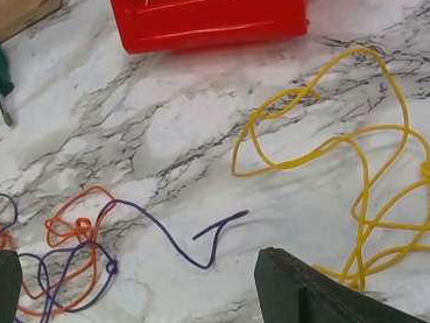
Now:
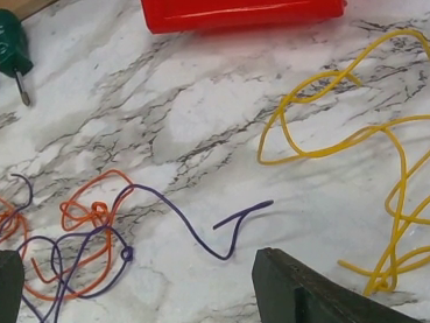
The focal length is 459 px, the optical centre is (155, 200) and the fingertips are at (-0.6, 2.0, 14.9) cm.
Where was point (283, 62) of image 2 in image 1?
[254, 78]
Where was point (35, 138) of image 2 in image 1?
[18, 157]
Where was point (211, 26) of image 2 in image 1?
[184, 45]
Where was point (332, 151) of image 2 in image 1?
[301, 162]
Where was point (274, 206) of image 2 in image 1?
[250, 216]
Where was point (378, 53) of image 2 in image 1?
[341, 67]
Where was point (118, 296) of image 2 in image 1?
[104, 309]
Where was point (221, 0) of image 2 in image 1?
[193, 21]
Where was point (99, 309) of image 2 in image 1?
[87, 322]
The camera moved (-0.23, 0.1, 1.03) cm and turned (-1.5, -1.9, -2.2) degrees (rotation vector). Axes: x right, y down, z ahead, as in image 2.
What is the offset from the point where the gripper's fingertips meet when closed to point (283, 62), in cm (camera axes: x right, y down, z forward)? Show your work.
Match in image 1: (254, 78)
Lens distortion: small
Corrected for the turn = (254, 78) rotated by (1.5, 1.9, 2.2) degrees = (276, 68)
Parallax in x = 276 - 283 = -7 px, too small to triangulate
Depth: about 27.2 cm
Right of the camera = (x - centre x) * depth / focal length = (283 - 155) * 27.2 / 459 = 7.6 cm
Down from the camera = (y - centre y) * depth / focal length = (62 - 200) * 27.2 / 459 = -8.2 cm
From the fingertips = (right, down, depth) - fingertips = (7.6, -8.2, 27.2) - (-0.6, 2.0, 14.9) = (8.2, -10.2, 12.3) cm
Between the fingers? no
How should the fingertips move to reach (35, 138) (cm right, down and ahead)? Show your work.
Match in image 1: (18, 157)
Lens distortion: small
Corrected for the turn = (18, 157) rotated by (1.5, 1.9, 2.2) degrees = (36, 140)
Parallax in y = 140 - 138 = 2 px, too small to triangulate
Depth: about 35.8 cm
Right of the camera = (x - centre x) * depth / focal length = (35 - 155) * 35.8 / 459 = -9.4 cm
Down from the camera = (y - centre y) * depth / focal length = (138 - 200) * 35.8 / 459 = -4.8 cm
From the fingertips = (right, down, depth) - fingertips = (-9.4, -4.8, 35.8) - (-0.6, 2.0, 14.9) = (-8.8, -6.8, 20.9) cm
Between the fingers? no
